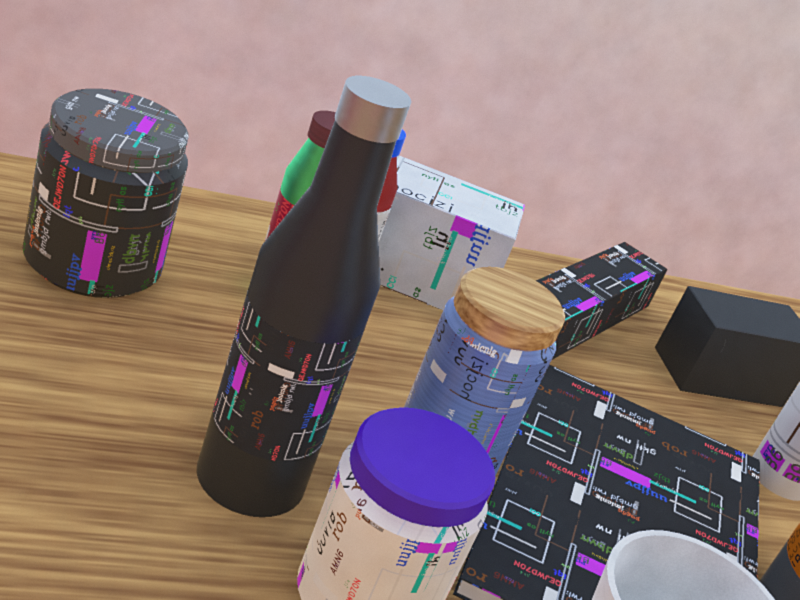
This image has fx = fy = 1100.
**Question:** From the camera, how far is the jar at (x=489, y=355)? Report lengths in inches.
**Answer:** 21.5

**Question:** Report the depth value at the surface at (x=718, y=540). Report lengths in inches.
**Answer:** 25.9

**Question:** distance camera the surface at (x=669, y=364)
Report lengths in inches.
**Answer:** 32.9

**Question:** Tell me the distance from the camera to the box at (x=732, y=347). Report lengths in inches.
**Answer:** 31.5

**Question:** Compared with the surface at (x=244, y=466), is the surface at (x=480, y=199) closer to the camera?
**Answer:** No

**Question:** The surface at (x=247, y=81) — depth? Report lengths in inches.
**Answer:** 43.6

